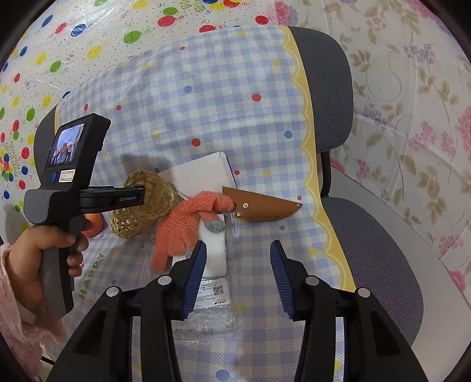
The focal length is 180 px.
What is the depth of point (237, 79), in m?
0.259
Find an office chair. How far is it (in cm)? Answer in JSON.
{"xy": [379, 235], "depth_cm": 22.9}
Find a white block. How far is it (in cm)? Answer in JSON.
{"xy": [214, 252], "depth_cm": 23.8}
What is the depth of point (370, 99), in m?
0.283
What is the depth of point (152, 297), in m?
0.063
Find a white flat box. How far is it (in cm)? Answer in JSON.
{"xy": [200, 176], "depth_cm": 31.9}
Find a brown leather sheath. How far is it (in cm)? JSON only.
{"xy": [265, 208], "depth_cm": 31.4}
